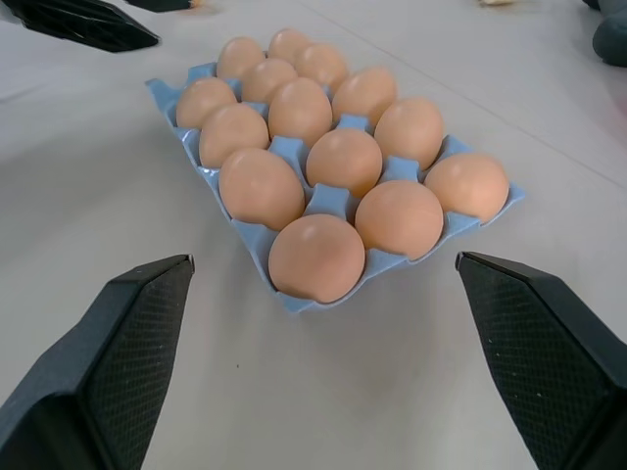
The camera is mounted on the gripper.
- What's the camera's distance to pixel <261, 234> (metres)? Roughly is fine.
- The depth is 0.18 metres.
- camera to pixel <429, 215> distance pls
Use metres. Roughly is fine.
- The depth is 0.17 metres.
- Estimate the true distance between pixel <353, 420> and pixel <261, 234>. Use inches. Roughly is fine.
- roughly 3 inches
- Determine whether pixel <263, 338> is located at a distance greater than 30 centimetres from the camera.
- nope
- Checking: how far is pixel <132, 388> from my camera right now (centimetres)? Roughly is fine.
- 7 centimetres.
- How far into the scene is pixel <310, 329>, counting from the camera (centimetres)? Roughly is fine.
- 18 centimetres or so.
